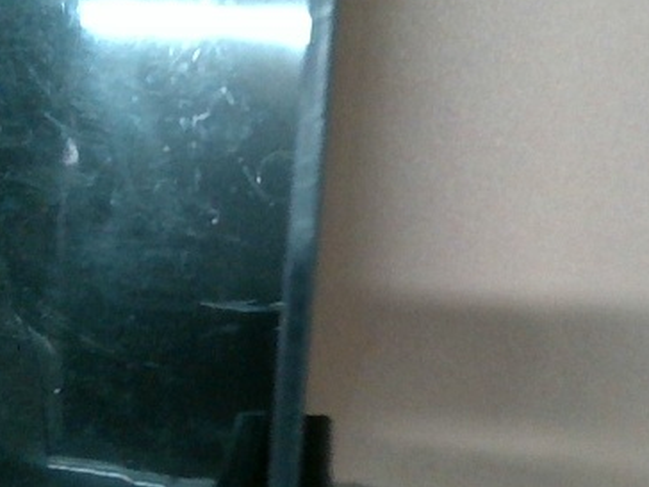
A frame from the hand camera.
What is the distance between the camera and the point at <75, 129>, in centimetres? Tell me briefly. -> 18.9 cm.
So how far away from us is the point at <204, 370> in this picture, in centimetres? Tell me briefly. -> Estimated at 19.1 cm.
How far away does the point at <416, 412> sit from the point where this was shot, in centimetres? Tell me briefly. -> I'd say 19.9 cm.
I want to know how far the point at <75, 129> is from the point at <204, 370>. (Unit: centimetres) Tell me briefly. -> That's roughly 7.5 cm.
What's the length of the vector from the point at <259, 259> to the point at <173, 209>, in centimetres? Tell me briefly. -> Approximately 2.7 cm.
